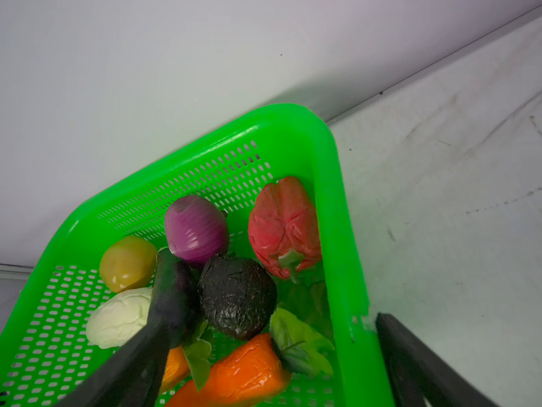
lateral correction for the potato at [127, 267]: left
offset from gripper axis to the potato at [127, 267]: left: 0.166m / down: 0.105m
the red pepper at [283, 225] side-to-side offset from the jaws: right: 0.012m
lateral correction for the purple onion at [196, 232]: left
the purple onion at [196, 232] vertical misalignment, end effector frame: down: 0.031m
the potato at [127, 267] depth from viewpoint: 0.271m
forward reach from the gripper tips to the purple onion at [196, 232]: 0.108m
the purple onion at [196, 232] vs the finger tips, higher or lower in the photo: higher
